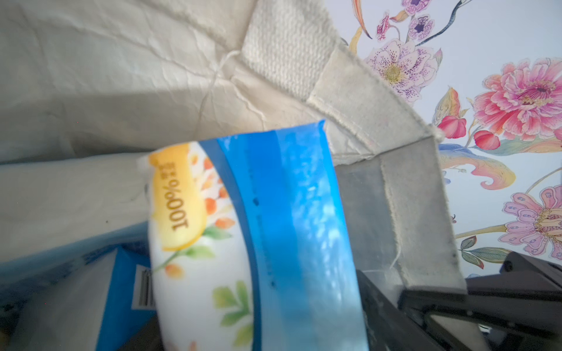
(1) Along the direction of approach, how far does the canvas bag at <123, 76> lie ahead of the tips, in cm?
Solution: about 2.7 cm
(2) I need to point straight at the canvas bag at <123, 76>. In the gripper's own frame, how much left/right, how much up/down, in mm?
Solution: left: 64 mm and up: 84 mm
